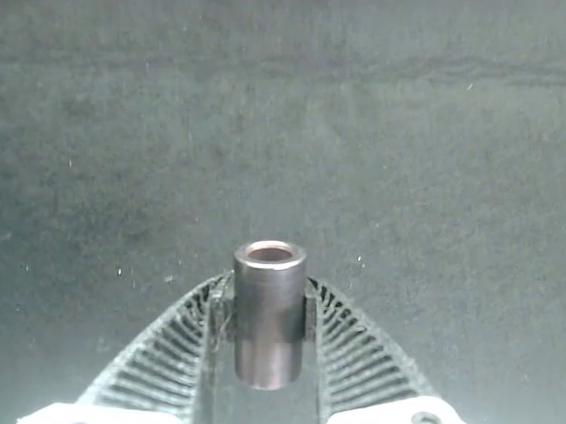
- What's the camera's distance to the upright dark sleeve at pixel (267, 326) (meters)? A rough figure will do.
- The upright dark sleeve at pixel (267, 326) sits 0.12 meters from the camera.
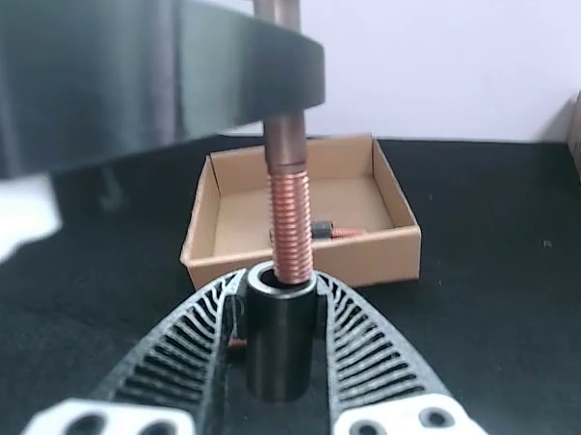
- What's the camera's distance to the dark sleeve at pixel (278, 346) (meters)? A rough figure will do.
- The dark sleeve at pixel (278, 346) sits 0.12 meters from the camera.
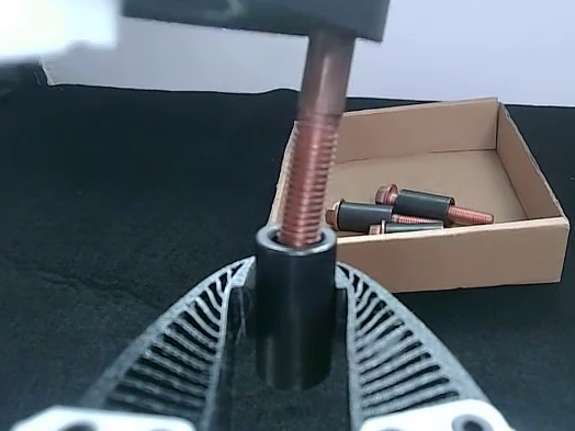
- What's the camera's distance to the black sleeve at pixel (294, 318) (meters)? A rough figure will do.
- The black sleeve at pixel (294, 318) sits 0.12 meters from the camera.
